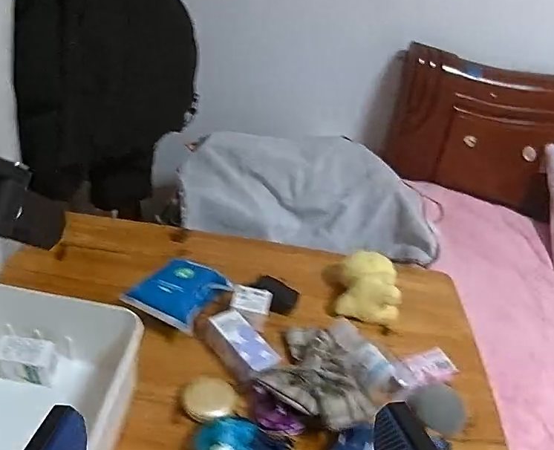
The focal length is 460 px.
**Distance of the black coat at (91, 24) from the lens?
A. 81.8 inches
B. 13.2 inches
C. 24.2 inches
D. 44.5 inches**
C. 24.2 inches

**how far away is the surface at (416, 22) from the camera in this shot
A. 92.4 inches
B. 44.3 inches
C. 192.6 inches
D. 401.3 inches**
B. 44.3 inches

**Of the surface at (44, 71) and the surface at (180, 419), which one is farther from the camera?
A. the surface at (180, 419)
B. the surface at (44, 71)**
B. the surface at (44, 71)

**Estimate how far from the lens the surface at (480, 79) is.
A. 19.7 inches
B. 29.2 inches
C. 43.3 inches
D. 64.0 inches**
C. 43.3 inches

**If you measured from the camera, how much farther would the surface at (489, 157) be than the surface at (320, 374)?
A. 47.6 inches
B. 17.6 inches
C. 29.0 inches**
C. 29.0 inches

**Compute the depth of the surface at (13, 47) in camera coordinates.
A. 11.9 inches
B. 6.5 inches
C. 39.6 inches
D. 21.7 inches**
D. 21.7 inches

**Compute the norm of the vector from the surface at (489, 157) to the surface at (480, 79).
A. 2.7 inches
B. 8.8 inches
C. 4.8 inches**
B. 8.8 inches

